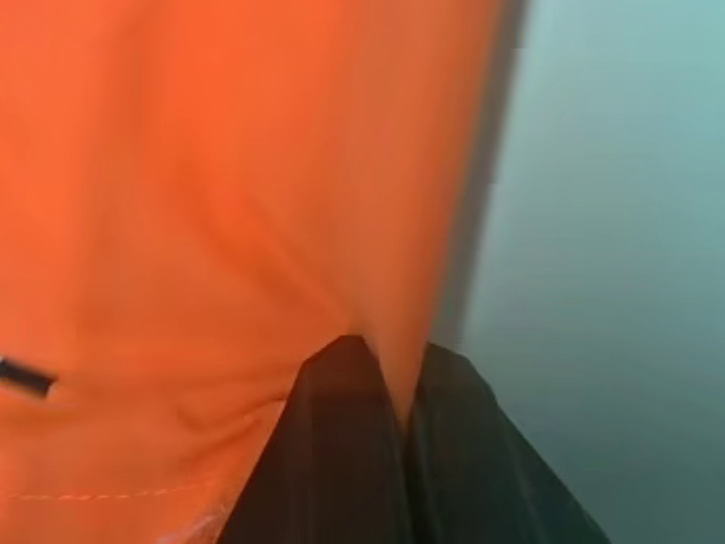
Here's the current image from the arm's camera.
### What's the distance from my viewpoint to the shorts at (123, 161) (centimeters)? Answer in JSON.
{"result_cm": 11.1}

### Which object lies further away from the lens, the surface at (81, 431) or the surface at (414, 504)? Answer in JSON.
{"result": "surface at (81, 431)"}

### Okay, the surface at (464, 507) versus the surface at (203, 422): which one's closer to the camera? Answer in JSON.
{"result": "surface at (464, 507)"}

### Distance between the shorts at (123, 161) and the surface at (203, 422) please
Report lengths in centimeters. Answer in JSON.
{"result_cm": 3.7}

### Guess how far the surface at (264, 296) is from the lens. Report lengths in centimeters. Answer in JSON.
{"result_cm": 10.2}

### Judge whether the surface at (112, 157) lies more than 20 cm away from the camera. Answer in JSON.
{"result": false}

### Looking at this photo, what's the depth of the surface at (203, 239) (centimeters)? Answer in JSON.
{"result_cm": 10.6}

### Length of the straight line joining the surface at (414, 504) and the surface at (264, 296) (centimeters)? Answer in JSON.
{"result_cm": 4.2}

